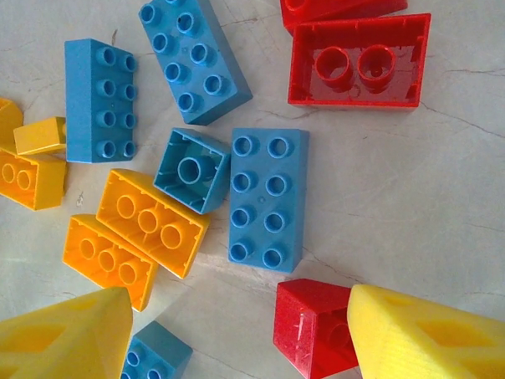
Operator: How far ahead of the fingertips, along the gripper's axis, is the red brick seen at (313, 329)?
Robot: ~25 millimetres
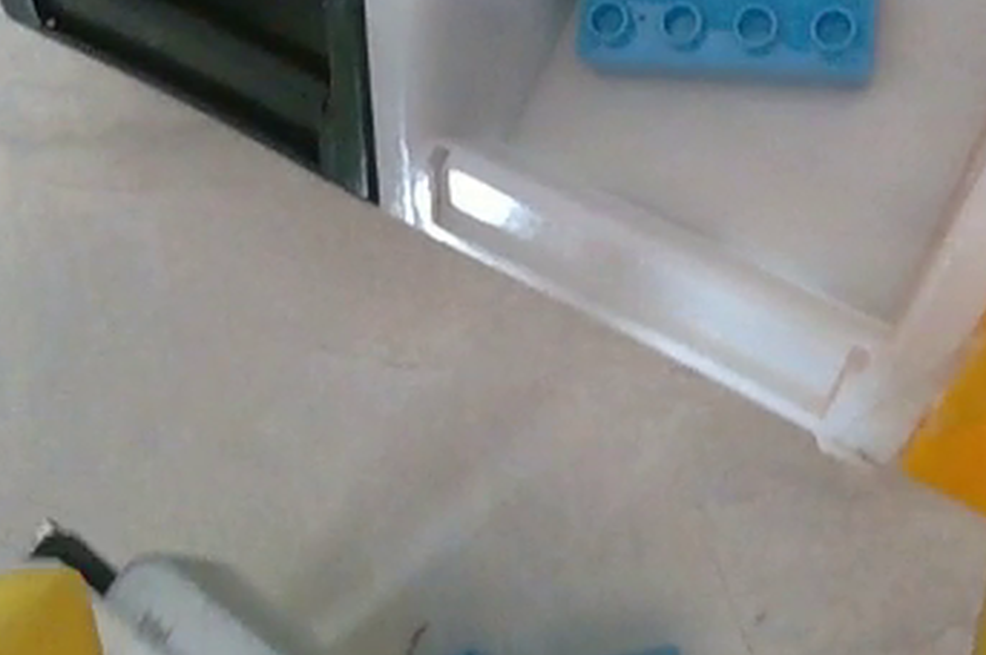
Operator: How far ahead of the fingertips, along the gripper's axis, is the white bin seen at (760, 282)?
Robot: ~123 millimetres
